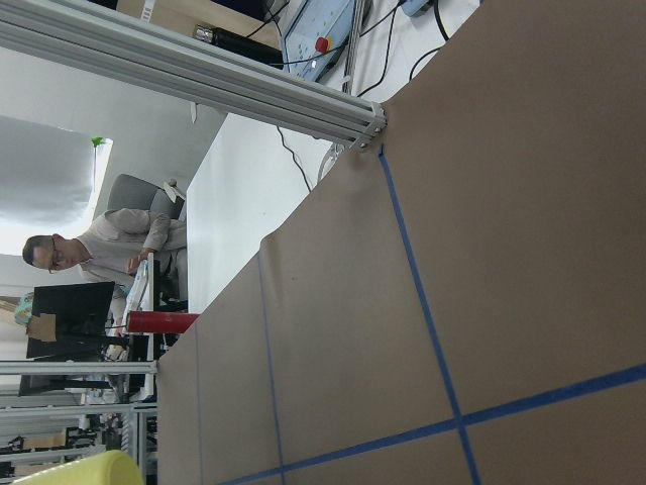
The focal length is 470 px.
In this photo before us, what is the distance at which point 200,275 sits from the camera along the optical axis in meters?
1.57

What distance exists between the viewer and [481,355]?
1.481 feet

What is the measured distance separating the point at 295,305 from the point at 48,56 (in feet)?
1.59

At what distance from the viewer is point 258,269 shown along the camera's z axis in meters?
0.92

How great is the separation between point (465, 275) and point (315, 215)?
327 mm

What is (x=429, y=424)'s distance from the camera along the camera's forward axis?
0.50m

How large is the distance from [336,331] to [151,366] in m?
1.01

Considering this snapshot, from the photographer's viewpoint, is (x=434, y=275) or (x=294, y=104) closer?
(x=434, y=275)

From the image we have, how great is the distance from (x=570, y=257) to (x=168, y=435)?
124.8cm

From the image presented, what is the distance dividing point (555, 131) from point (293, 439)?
0.57 meters

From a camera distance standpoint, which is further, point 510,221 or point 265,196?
point 265,196

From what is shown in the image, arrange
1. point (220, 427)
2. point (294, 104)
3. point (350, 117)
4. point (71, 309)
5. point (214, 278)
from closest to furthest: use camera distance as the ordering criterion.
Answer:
1. point (294, 104)
2. point (350, 117)
3. point (220, 427)
4. point (214, 278)
5. point (71, 309)

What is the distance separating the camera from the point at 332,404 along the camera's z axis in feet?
2.14

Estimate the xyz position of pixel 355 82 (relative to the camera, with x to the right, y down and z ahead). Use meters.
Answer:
(0.061, -0.304, 0.896)

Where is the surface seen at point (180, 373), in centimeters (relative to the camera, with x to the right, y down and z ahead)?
(-39.7, 36.5, 128.8)

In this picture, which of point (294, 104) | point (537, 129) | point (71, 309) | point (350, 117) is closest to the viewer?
point (537, 129)

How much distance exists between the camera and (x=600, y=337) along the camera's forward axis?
1.181 feet

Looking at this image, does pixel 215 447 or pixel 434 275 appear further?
pixel 215 447

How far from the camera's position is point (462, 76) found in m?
0.52

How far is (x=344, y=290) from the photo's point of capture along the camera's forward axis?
2.169 feet

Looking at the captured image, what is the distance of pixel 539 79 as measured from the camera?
434 millimetres

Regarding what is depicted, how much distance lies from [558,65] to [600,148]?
0.09 metres

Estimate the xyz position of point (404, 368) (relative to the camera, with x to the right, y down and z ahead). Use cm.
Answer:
(9.3, 14.7, 54.0)
